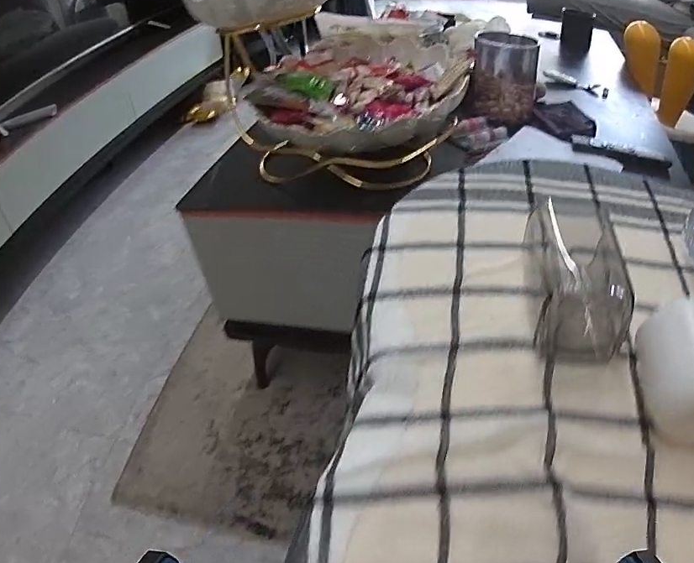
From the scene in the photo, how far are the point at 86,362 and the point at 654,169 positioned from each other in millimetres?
1158

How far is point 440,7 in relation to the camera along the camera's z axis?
3.43 m

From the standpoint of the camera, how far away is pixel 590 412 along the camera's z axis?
270mm

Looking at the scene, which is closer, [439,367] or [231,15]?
[439,367]

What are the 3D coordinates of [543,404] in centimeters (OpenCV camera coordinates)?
(11.4, 6.9, 27.8)

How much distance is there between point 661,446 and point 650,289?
0.14 m

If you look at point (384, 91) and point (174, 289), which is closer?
point (384, 91)

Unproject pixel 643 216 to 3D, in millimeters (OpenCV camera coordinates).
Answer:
(264, -74, 416)

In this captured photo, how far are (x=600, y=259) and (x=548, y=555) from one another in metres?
0.17

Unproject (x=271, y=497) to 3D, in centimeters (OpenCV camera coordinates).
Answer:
(-12.4, 33.5, 75.7)

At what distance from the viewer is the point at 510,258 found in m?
0.38

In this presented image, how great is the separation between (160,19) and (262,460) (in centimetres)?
208.1

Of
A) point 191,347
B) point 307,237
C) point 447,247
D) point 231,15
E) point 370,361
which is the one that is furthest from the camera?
point 191,347

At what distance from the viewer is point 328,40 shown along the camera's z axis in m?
0.76

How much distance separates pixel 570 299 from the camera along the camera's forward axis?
10.41 inches

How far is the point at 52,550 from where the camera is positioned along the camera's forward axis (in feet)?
2.35

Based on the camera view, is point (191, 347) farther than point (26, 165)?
No

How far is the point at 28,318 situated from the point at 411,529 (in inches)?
52.64

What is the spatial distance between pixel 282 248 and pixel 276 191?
0.08 m

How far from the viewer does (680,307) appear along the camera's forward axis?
25.0 centimetres

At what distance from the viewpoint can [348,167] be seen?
63.3 centimetres

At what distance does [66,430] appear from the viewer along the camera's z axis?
36.09 inches

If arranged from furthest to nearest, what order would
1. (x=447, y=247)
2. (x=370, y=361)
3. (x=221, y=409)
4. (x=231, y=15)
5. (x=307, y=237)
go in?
(x=221, y=409) > (x=307, y=237) > (x=231, y=15) > (x=447, y=247) > (x=370, y=361)
